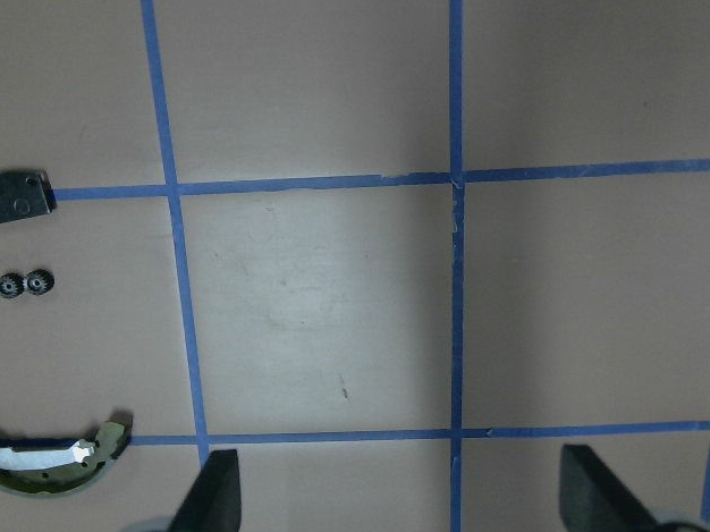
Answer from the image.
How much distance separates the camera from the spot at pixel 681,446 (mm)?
489 mm
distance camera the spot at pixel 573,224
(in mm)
443 mm
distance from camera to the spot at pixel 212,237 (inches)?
18.0 in
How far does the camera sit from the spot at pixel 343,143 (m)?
0.434 m
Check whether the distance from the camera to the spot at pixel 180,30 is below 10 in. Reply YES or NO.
NO
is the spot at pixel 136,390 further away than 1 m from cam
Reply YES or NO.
NO
